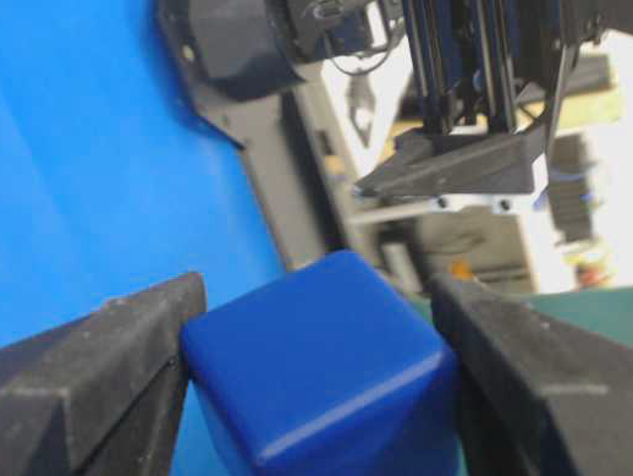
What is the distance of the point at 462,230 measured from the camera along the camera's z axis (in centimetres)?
304.9

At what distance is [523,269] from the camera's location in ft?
9.699

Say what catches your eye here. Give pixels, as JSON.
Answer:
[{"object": "blue block", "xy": [325, 389]}]

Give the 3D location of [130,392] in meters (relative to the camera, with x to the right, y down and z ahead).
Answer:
(-0.027, 0.023, 0.116)

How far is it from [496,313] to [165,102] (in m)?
0.568

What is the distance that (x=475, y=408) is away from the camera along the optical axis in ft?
0.412

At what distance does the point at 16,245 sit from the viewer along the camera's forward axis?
492 millimetres

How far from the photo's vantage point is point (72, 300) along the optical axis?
0.531m

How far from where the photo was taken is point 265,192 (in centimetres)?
78.8

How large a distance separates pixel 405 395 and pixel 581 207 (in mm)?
2568

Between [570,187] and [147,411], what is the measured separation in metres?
2.561

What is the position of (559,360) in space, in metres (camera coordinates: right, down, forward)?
(0.032, 0.016, 0.105)

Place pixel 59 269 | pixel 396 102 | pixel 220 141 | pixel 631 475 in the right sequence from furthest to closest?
pixel 396 102, pixel 220 141, pixel 59 269, pixel 631 475

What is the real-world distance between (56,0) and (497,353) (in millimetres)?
519

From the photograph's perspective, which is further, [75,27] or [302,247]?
[302,247]

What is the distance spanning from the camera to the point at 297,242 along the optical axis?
0.857m

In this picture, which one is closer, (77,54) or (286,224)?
(77,54)

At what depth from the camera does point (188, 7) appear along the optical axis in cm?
67.7
